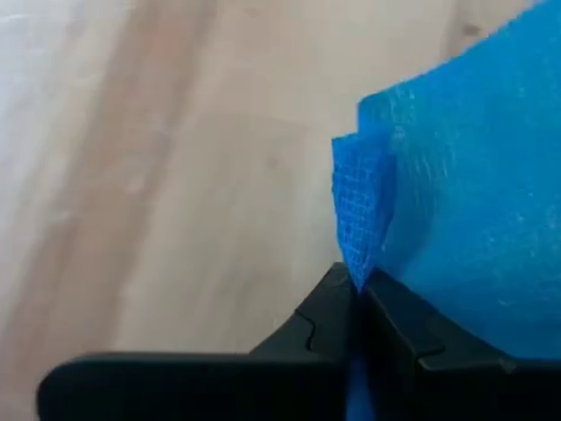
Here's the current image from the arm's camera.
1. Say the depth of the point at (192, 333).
11.0 centimeters
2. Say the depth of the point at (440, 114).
11.6 centimeters
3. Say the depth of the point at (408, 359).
5.9 centimeters
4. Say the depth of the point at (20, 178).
12.2 centimeters
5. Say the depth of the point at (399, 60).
13.2 centimeters
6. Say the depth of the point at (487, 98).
11.2 centimeters
